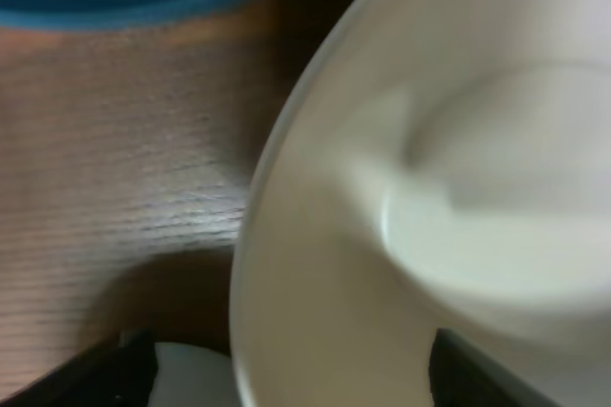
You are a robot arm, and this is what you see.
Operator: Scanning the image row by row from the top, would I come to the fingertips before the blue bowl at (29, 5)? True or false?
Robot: false
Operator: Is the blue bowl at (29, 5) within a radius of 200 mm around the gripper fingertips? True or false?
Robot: true
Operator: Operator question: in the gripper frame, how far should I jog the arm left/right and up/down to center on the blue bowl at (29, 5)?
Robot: left by 76 mm / up by 76 mm
